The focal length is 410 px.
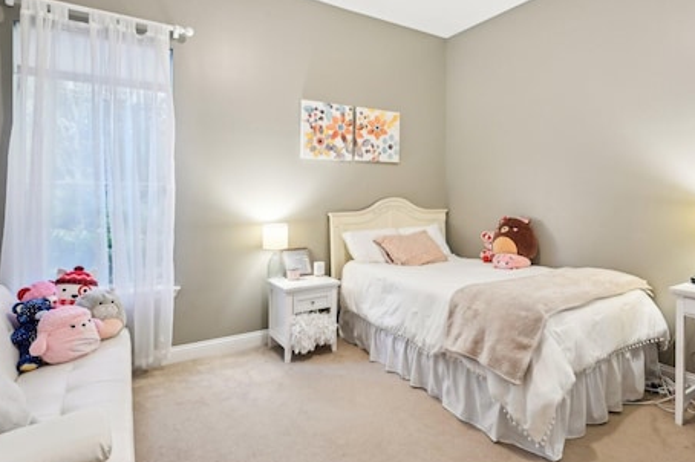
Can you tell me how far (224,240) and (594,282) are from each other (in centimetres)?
260

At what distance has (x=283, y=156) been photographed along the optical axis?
343cm

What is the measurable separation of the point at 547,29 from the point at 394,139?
1.64 metres

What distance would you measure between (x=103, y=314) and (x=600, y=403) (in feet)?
9.09

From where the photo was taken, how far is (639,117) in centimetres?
269

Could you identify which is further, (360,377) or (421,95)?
(421,95)

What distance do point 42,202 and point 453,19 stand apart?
11.9 feet

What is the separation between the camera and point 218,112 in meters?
3.11

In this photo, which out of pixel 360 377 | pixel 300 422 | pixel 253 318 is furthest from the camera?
pixel 253 318

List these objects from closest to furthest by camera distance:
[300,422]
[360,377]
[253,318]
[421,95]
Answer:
[300,422] → [360,377] → [253,318] → [421,95]

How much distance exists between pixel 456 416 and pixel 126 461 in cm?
166

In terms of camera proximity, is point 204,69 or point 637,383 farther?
point 204,69

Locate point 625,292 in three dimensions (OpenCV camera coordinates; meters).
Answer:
(1.70, 0.37, 2.42)

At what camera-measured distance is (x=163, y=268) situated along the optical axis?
287cm

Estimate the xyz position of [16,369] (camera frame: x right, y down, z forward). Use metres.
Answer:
(-1.52, 0.63, 2.02)

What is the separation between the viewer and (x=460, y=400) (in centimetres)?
233

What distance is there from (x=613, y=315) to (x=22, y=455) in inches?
102

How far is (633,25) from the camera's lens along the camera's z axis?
8.75 feet

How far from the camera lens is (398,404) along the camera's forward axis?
8.16 feet

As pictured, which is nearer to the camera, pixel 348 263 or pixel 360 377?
pixel 360 377

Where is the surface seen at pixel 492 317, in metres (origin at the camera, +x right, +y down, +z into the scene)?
(0.77, 0.45, 2.15)

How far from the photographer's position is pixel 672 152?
8.33ft

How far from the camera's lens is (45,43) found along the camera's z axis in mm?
2451
